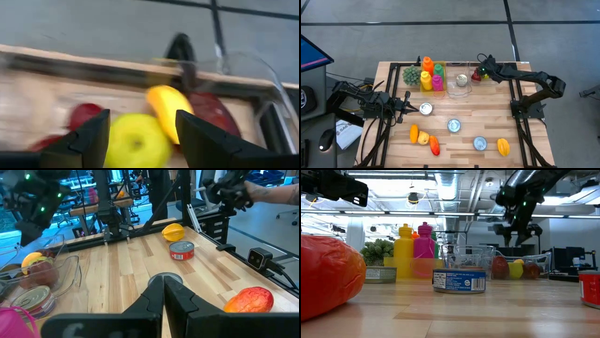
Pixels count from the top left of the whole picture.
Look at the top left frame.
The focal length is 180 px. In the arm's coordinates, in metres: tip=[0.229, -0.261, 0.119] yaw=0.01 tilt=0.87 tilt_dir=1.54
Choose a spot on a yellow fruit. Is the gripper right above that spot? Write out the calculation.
Yellow fruit: pixel (168, 110)
Where the gripper would land: (134, 138)
Error right in the picture ≈ 0.033 m
Error up in the picture ≈ 0.027 m
Picture right, in the arm's axes = (cos(yaw), sin(yaw)) = (cos(0.01), sin(0.01)) = (1.000, 0.010)
Picture up, in the arm's axes = (-sin(yaw), cos(yaw)) = (-0.010, 1.000)
Move = error right · picture right + error up · picture up = 0.033 · (1.000, 0.010) + 0.027 · (-0.010, 1.000) = (0.033, 0.027) m
Target = tip + move = (0.229, -0.261) + (0.033, 0.027) = (0.262, -0.234) m
Length of the move = √(0.033² + 0.027²) = 0.043 m
Lined up (within 0.02 m)? 0.043 ≥ 0.02, so no
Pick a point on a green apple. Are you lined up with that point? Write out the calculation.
Green apple: pixel (134, 145)
Where the gripper would land: (134, 138)
Error right in the picture ≈ 0.000 m
Error up in the picture ≈ -0.006 m
Picture right, in the arm's axes = (cos(yaw), sin(yaw)) = (cos(0.01), sin(0.01)) = (1.000, 0.010)
Picture up, in the arm's axes = (-sin(yaw), cos(yaw)) = (-0.010, 1.000)
Move = error right · picture right + error up · picture up = 0.000 · (1.000, 0.010) + (-0.006) · (-0.010, 1.000) = (0.000, -0.006) m
Target = tip + move = (0.229, -0.261) + (0.000, -0.006) = (0.229, -0.267) m
Length of the move = √(0.000² + (-0.006)²) = 0.006 m
Lined up (within 0.02 m)? 0.006 < 0.02, so yes
